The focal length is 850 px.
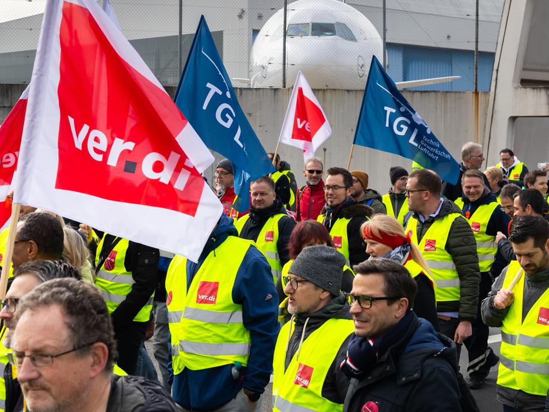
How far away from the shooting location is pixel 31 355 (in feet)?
8.14

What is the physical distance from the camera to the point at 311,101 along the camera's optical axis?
11.2 metres

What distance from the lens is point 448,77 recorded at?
27.3 meters

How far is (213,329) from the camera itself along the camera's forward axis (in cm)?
505

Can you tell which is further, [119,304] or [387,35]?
[387,35]

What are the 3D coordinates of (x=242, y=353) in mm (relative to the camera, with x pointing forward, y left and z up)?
(5077, 194, -884)

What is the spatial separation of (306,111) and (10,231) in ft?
26.1

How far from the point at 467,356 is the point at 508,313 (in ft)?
12.5

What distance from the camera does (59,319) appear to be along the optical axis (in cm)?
253

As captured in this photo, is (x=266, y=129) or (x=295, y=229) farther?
(x=266, y=129)

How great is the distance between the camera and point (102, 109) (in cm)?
420

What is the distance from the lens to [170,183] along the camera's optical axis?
13.9 ft

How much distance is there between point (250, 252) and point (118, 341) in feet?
6.49

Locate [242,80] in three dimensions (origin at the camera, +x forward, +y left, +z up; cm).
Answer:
(2392, 91, 353)

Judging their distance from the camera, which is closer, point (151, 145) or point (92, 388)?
point (92, 388)

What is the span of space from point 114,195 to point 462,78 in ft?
100.0

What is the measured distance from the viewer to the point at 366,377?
354 cm

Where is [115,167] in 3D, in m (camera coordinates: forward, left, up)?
(4.10, 0.77, 0.19)

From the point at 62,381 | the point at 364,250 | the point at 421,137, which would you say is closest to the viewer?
the point at 62,381

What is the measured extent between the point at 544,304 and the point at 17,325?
374 centimetres

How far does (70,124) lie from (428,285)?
243 cm

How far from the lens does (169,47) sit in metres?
20.5

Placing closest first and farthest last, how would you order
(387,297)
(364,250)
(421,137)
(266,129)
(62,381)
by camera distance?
(62,381), (387,297), (364,250), (421,137), (266,129)
